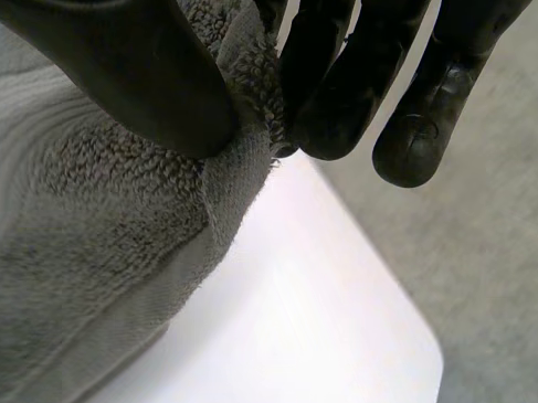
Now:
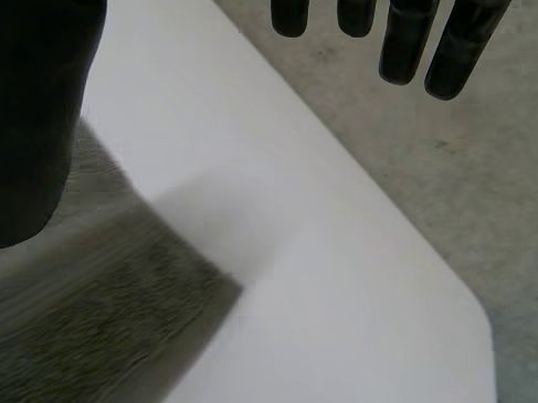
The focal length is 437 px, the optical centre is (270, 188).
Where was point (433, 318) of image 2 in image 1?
[380, 349]
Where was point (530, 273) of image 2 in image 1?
[486, 318]
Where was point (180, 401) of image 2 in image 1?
[113, 391]
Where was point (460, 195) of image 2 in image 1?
[427, 237]
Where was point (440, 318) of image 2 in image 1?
[388, 350]
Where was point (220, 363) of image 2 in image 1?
[155, 365]
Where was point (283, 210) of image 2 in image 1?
[246, 236]
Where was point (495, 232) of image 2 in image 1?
[456, 276]
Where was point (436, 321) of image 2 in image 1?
[383, 353]
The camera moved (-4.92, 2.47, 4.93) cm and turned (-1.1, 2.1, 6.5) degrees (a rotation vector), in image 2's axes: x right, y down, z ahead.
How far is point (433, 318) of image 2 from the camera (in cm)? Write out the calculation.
In image 1: (380, 349)
Lens distortion: small
With the camera's turn undone = (380, 349) rotated by (1.1, -2.1, -6.5) degrees = (379, 326)
Parallax in x = 379 - 433 = -54 px
Pixels from centre = 379 - 270 = 109 px
Depth = (focal length * move right - pixels from centre * move ahead) / parallax = (437 * (-4.92) - 109 * 4.93) / (-54) = (-2150.04 - 537.37) / (-54) = -2687.41 / (-54) = 49.8 cm
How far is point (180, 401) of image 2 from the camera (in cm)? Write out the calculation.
In image 1: (113, 391)
Lens distortion: small
With the camera's turn undone = (113, 391) rotated by (1.1, -2.1, -6.5) degrees = (120, 401)
Parallax in x = 120 - 180 = -60 px
Pixels from centre = 120 - 270 = -150 px
Depth = (focal length * move right - pixels from centre * move ahead) / parallax = (437 * (-4.92) - (-150) * 4.93) / (-60) = (-2150.04 - (-739.5)) / (-60) = -1410.54 / (-60) = 23.5 cm
